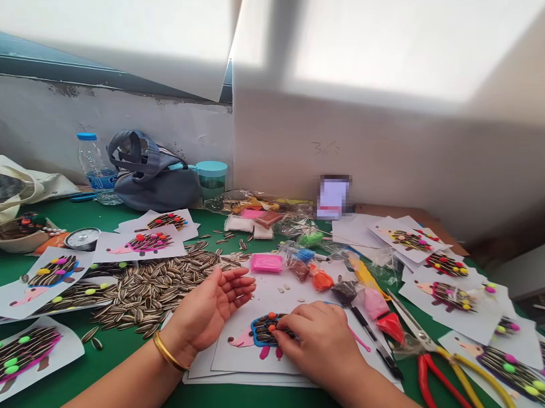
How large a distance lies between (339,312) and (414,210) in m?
0.52

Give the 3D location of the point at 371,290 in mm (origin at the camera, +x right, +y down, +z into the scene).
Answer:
(180, 210, 377)

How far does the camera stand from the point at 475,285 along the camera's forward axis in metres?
0.41

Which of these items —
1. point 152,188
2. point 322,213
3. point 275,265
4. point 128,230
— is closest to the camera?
point 275,265

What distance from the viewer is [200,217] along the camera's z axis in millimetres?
538

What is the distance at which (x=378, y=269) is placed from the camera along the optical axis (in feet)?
1.51

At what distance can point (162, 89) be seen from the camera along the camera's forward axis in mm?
437

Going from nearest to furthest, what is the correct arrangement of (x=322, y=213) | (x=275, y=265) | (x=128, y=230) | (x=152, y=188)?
(x=275, y=265), (x=128, y=230), (x=152, y=188), (x=322, y=213)

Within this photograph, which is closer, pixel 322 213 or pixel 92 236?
pixel 92 236

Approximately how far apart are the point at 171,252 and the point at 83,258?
0.15 meters

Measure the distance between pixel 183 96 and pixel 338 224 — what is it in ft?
1.73

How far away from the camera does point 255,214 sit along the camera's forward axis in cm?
54.2

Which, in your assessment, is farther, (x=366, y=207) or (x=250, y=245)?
(x=366, y=207)

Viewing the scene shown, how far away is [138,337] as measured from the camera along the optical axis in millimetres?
315

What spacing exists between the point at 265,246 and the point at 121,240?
29.7 cm

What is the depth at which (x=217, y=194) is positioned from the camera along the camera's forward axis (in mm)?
553

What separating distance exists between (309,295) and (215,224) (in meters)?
0.30

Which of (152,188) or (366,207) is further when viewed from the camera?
(366,207)

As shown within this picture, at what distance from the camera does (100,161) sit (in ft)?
1.67

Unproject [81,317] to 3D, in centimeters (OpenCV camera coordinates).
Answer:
(-29.3, 23.3, 32.6)

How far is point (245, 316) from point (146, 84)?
1.985 feet

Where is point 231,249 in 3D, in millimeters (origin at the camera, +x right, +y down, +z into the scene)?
(-92, 139, 478)

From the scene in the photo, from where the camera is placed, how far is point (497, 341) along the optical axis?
0.35m
